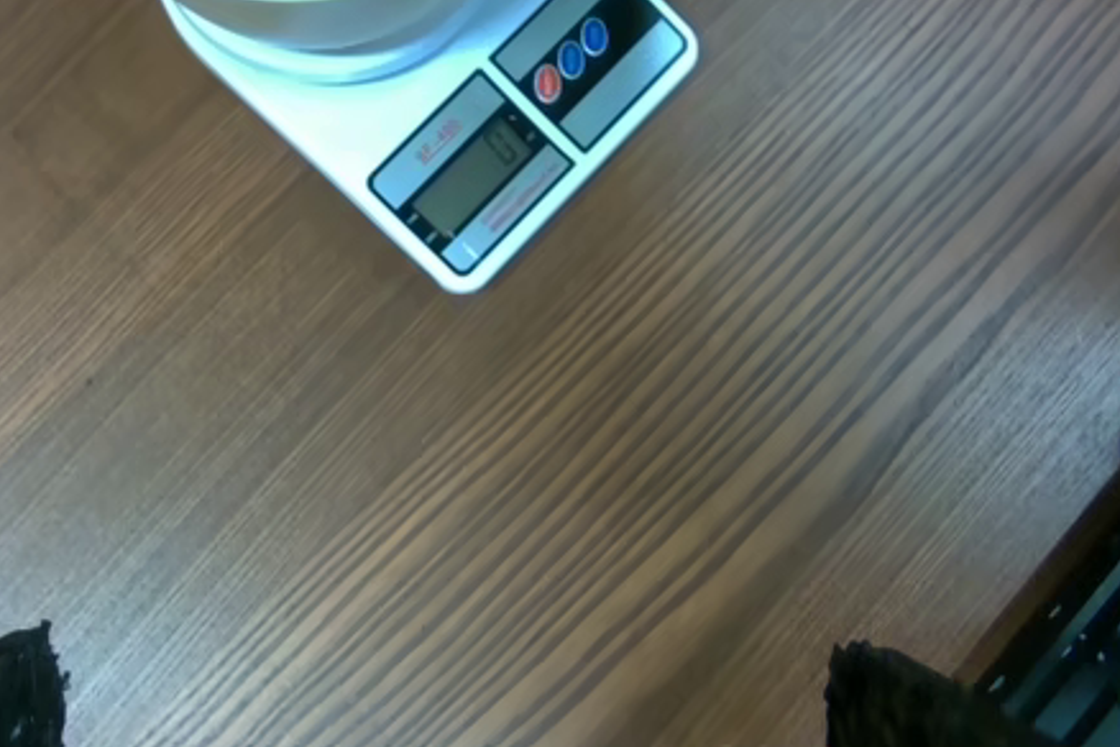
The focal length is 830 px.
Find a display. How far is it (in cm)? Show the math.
Location: (494, 157)
Endpoints: (428, 221), (517, 133)
Span in pixels = √((517 − 428)² + (221 − 133)²) = 125 px
Physical span ≈ 5.1 cm
Depth = focal length × physical span / span in pixels = 830 × 5.1 / 125 = 33.9 cm
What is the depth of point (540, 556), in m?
0.337
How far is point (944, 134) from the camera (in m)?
0.362
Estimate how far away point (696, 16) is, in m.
0.364
